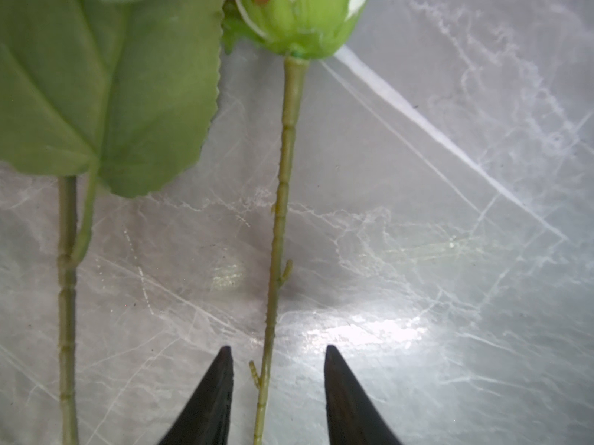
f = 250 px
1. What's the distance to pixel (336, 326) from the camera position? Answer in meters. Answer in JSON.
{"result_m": 0.117}
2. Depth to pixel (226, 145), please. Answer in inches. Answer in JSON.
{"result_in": 4.0}
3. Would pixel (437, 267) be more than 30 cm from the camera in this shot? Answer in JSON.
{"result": false}
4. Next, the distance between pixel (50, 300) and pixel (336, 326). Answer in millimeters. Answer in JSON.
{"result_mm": 142}
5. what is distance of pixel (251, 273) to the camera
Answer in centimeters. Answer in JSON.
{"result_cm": 11.2}
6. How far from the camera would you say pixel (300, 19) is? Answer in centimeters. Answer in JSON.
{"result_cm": 6.4}
